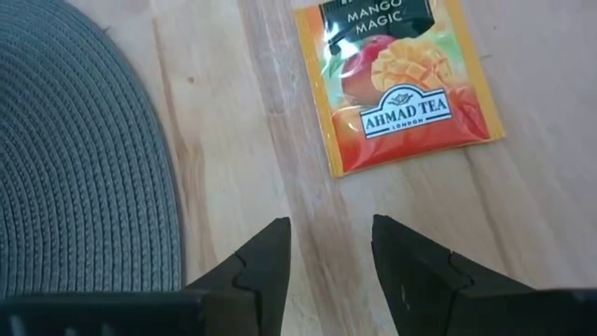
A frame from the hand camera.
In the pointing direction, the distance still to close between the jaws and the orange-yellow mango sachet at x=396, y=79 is 0.03 m.
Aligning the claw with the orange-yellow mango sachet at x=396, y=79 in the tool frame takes 0.03 m to the right and 0.05 m up.
